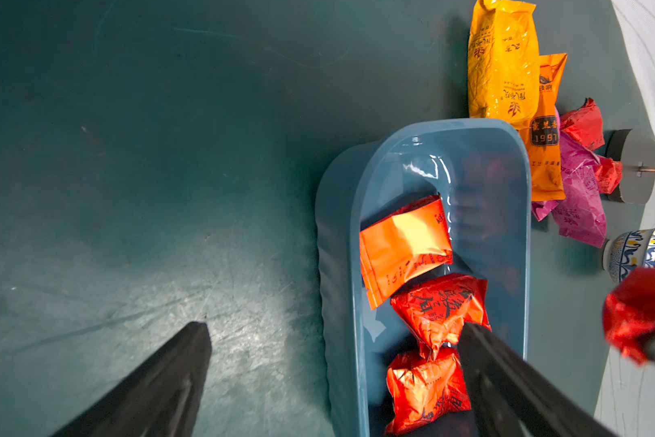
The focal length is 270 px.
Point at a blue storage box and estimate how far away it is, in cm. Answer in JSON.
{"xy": [459, 158], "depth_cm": 22.6}
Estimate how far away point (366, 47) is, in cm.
19.7
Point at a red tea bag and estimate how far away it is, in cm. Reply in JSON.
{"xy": [446, 302], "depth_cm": 20.7}
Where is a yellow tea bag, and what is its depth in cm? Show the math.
Position in the image: (503, 60)
Opposite edges: (467, 60), (539, 63)
Apparent span = √((539 − 467)² + (63 − 60)²) = 72 px
Actual span ≈ 6.1 cm
Distance = focal length × actual span / apparent span = 270 × 6.1 / 72 = 22.9 cm
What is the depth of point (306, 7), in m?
0.172
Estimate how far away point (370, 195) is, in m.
0.206
